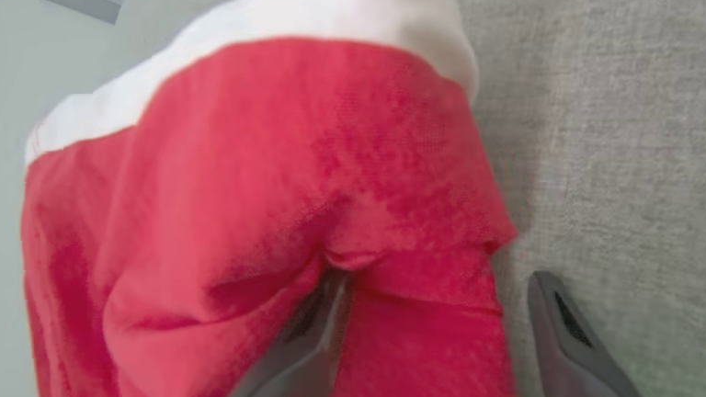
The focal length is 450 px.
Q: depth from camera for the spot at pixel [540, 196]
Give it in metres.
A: 0.103 meters
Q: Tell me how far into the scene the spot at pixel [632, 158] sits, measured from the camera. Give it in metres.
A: 0.089 meters
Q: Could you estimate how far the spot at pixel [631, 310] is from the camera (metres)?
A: 0.083 meters
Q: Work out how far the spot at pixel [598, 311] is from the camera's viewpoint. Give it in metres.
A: 0.088 meters
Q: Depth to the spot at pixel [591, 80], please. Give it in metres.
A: 0.099 meters
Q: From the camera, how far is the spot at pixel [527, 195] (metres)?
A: 0.106 meters
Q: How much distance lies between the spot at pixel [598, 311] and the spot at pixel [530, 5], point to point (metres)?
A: 0.081 meters
